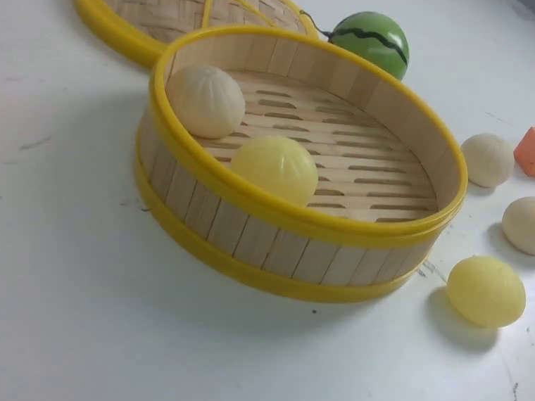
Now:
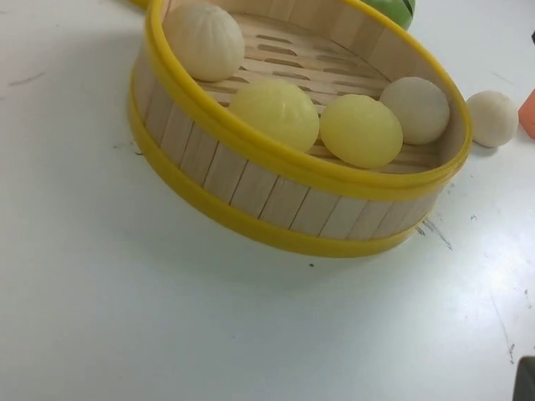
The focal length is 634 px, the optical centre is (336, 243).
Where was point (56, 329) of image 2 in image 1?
[67, 386]
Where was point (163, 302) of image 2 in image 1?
[170, 355]
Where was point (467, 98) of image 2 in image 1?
[461, 143]
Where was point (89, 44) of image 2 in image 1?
[96, 106]
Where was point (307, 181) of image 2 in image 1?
[306, 232]
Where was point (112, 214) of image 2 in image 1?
[120, 271]
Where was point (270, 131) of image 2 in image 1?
[270, 185]
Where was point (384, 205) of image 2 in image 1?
[383, 252]
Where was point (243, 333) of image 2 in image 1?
[249, 382]
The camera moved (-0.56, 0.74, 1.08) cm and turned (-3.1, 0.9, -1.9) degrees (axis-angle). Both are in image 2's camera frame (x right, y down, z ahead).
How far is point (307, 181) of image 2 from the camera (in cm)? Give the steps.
Match in image 1: (306, 232)
Lens distortion: small
Corrected for the turn = (306, 232) rotated by (3.1, -0.9, 1.9) degrees = (297, 196)
Disparity in y = 196 - 181 = 15 px
Pixels from centre = 196 - 243 = -47 px
Depth = (focal length * move down - pixels from centre * move ahead) / disparity = (634 * 0.74 - (-47) * 1.08) / 15 = (469.16 - (-50.76)) / 15 = 519.92 / 15 = 34.7 cm
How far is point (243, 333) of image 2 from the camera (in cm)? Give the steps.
Match in image 1: (249, 382)
Lens distortion: small
Corrected for the turn = (249, 382) rotated by (3.1, -0.9, 1.9) degrees = (236, 344)
Disparity in y = 344 - 333 = 11 px
Pixels from centre = 344 - 243 = 101 px
Depth = (focal length * move down - pixels from centre * move ahead) / disparity = (634 * 0.74 - 101 * 1.08) / 11 = (469.16 - 109.08) / 11 = 360.08 / 11 = 32.7 cm
